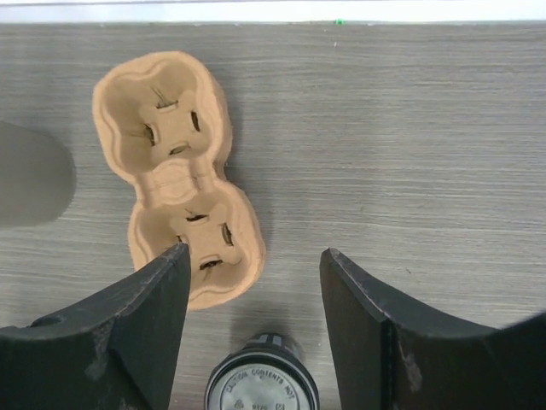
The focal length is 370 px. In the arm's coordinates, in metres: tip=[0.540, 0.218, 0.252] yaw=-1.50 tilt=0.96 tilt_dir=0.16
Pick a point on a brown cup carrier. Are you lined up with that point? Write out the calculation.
Brown cup carrier: at (159, 98)
Where the gripper would land if lowered straight down: (284, 244)
Gap right in the picture ~ -0.112 m
Gap up in the picture ~ 0.135 m
Picture right, in the arm's axes = (cos(yaw), sin(yaw)) = (cos(-1.50), sin(-1.50)) = (0.071, -0.997)
Picture up, in the arm's axes = (-sin(yaw), cos(yaw)) = (0.997, 0.071)
Move = gap right * picture right + gap up * picture up = -0.112 * (0.071, -0.997) + 0.135 * (0.997, 0.071) = (0.127, 0.121) m
Target = tip + move = (0.540, 0.218) + (0.127, 0.121) = (0.667, 0.339) m
Length of the move = sqrt(0.127**2 + 0.121**2) = 0.175 m
Lined up (within 0.02 m)? 0.175 >= 0.02, so no
